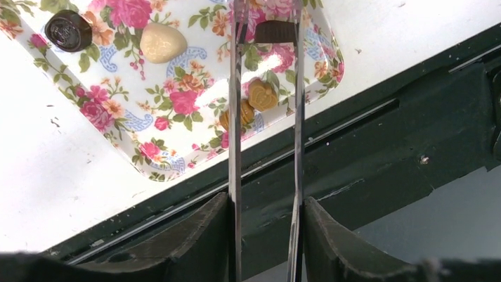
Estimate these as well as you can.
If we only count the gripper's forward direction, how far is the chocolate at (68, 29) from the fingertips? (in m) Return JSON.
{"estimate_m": 0.135}
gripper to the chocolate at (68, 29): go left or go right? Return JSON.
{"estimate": "left"}
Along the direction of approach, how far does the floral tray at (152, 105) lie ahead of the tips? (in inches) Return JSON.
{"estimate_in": 5.2}
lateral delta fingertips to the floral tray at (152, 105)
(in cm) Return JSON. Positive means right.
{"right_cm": -10.7}
